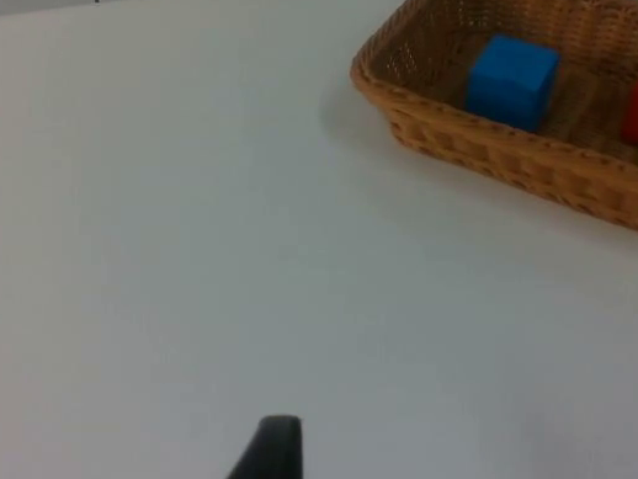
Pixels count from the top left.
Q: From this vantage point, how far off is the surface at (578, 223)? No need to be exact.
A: About 0.52 m from the camera.
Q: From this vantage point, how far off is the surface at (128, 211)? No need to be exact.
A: About 0.55 m from the camera.
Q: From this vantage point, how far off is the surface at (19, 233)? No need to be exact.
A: About 0.54 m from the camera.
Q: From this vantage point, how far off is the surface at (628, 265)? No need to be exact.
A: About 0.49 m from the camera.
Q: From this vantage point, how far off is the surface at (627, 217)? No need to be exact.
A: About 0.50 m from the camera.
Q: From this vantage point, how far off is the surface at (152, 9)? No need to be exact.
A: About 0.72 m from the camera.
